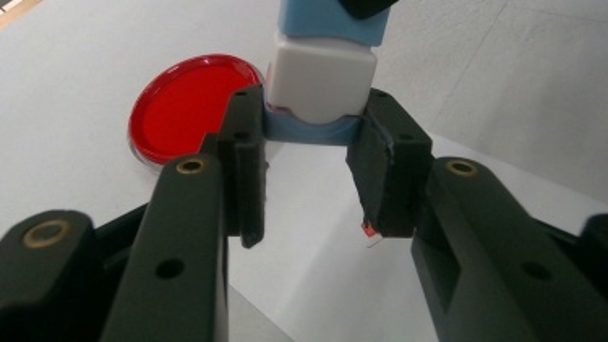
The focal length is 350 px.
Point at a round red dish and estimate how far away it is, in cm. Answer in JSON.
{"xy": [179, 109], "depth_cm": 19.4}
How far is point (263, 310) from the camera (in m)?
0.136
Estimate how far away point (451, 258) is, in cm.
7.8
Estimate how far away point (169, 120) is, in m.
0.190
